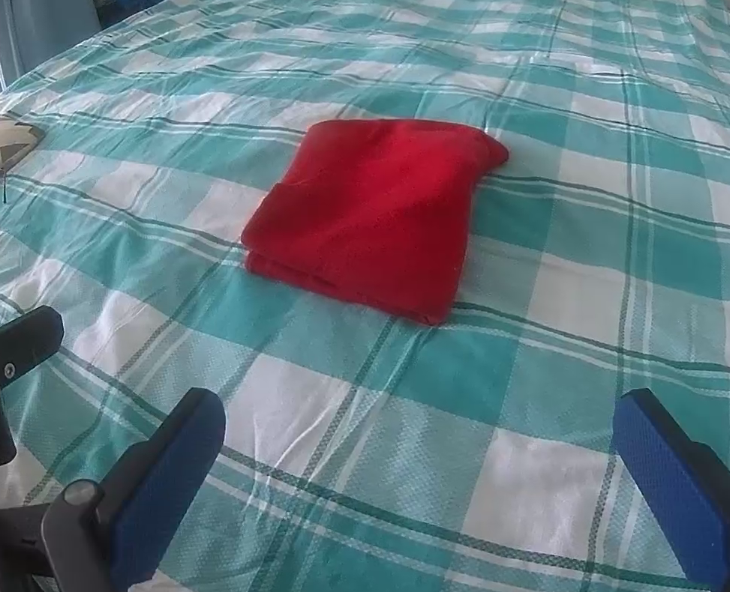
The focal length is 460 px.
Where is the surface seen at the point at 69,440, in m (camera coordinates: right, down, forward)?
(-0.224, 0.111, 0.283)

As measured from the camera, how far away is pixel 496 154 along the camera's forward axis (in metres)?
0.441

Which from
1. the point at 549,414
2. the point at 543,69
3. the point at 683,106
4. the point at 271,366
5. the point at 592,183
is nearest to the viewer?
the point at 549,414

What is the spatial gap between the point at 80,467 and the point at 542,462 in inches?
12.27

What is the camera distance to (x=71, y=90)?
2.441ft

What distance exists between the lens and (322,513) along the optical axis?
0.818 feet

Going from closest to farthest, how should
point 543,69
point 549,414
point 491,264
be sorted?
point 549,414, point 491,264, point 543,69

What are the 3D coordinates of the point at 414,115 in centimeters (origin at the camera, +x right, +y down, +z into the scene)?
(5.7, -21.7, 52.4)

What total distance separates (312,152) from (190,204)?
144mm

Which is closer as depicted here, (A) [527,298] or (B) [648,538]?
(B) [648,538]

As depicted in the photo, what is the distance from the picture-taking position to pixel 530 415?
0.912ft

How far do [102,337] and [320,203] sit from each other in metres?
0.227

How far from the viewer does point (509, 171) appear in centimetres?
43.6

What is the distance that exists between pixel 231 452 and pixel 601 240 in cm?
34.6

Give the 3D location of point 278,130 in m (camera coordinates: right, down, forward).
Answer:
(-0.105, -0.193, 0.516)

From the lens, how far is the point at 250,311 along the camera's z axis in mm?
361

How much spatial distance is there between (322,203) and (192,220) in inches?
5.88

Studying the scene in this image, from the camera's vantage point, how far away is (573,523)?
0.741 feet

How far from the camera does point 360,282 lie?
13.70 inches

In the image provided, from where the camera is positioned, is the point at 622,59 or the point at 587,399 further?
the point at 622,59

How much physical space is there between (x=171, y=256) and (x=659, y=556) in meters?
0.453

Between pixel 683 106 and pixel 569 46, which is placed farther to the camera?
pixel 569 46

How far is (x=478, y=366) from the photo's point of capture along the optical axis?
0.307 meters
